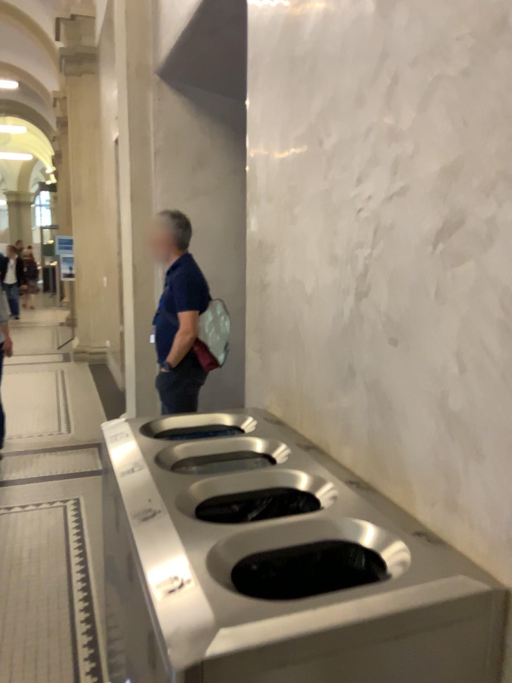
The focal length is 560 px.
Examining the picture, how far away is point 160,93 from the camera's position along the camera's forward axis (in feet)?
12.3

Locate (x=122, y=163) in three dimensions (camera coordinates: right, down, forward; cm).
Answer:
(-93, -122, 390)

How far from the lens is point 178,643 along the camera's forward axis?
81cm

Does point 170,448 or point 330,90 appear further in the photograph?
point 170,448

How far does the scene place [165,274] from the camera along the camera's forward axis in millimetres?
2984

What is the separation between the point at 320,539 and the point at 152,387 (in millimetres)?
3090

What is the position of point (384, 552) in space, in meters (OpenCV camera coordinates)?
(0.25, 0.42, 1.10)

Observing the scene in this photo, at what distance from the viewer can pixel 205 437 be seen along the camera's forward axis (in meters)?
1.79

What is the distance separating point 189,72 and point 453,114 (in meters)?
2.77

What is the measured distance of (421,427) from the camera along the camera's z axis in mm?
1172

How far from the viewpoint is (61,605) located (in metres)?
2.50

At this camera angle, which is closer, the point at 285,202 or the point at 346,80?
the point at 346,80

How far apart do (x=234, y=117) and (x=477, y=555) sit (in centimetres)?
339

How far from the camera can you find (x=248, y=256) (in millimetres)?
2109

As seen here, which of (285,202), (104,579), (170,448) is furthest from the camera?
(104,579)

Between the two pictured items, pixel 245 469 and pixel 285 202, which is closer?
pixel 245 469

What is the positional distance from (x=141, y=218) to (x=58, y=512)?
1.99 m

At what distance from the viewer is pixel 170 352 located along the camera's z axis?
298 cm

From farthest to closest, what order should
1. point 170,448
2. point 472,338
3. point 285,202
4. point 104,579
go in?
point 104,579 > point 285,202 > point 170,448 > point 472,338

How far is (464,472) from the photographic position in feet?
3.43

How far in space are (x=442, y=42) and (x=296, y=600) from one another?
1033 mm

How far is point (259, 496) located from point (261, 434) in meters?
0.47

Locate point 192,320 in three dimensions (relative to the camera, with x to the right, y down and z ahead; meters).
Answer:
(-0.34, -0.10, 2.94)
